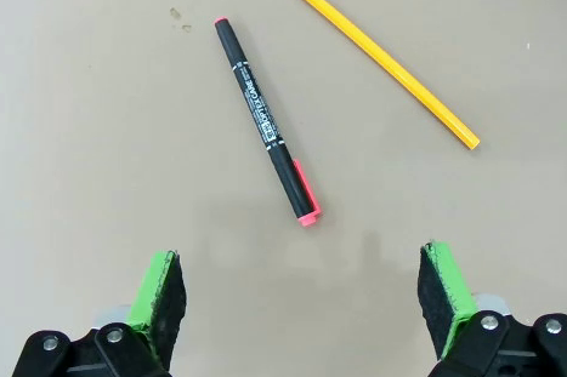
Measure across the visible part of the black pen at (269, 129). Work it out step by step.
Real span ~ 13.3 cm
Opposite edges: (219, 18), (312, 224)
Span in the image = sqrt((312 - 219)**2 + (224 - 18)**2) = 226 px
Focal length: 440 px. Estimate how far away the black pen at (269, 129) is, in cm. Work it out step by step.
Depth = focal length * real span / span in the image = 440 * 13.3 / 226 = 25.9 cm
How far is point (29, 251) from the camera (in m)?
0.27
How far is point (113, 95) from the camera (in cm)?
27.5
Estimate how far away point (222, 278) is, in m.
0.25
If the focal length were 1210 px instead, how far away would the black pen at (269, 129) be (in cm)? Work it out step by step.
Depth = focal length * real span / span in the image = 1210 * 13.3 / 226 = 71.2 cm
